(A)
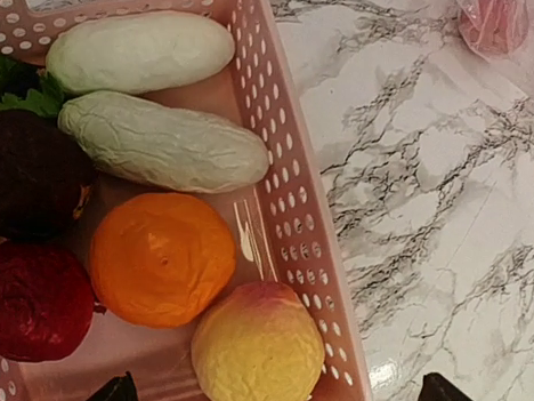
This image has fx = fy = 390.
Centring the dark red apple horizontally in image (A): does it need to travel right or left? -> right
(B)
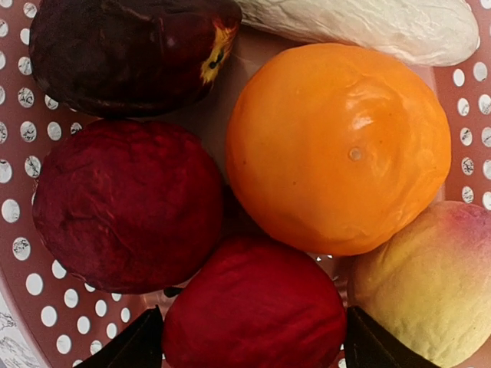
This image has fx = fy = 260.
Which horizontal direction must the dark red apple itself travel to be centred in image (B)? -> right
